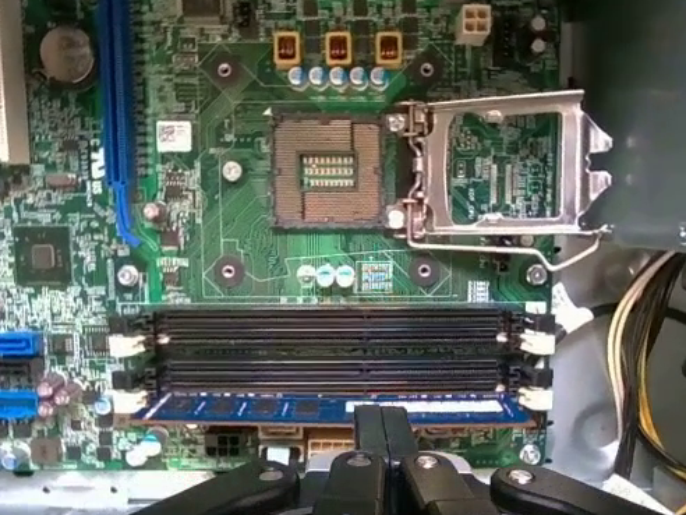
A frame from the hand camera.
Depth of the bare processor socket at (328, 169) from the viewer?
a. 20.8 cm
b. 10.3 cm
a
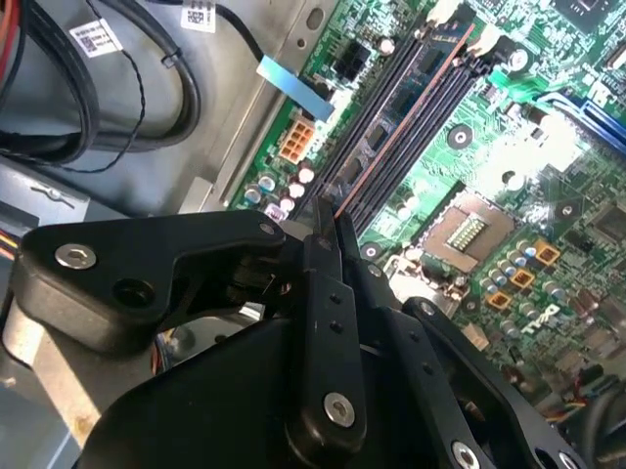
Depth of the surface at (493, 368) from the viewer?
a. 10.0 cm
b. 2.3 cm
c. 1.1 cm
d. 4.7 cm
a
